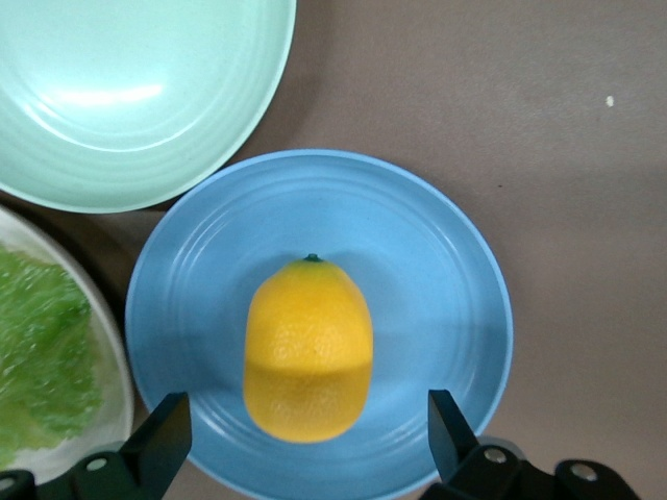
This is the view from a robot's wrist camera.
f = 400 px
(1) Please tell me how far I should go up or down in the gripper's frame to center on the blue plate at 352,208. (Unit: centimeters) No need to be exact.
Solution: up: 8cm
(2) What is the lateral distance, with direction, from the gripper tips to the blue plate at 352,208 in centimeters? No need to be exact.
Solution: right: 2cm
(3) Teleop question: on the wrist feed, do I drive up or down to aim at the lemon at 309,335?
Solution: up
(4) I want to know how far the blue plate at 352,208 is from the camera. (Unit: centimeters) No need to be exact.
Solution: 20cm
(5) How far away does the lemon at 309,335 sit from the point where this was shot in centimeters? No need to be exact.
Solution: 17cm
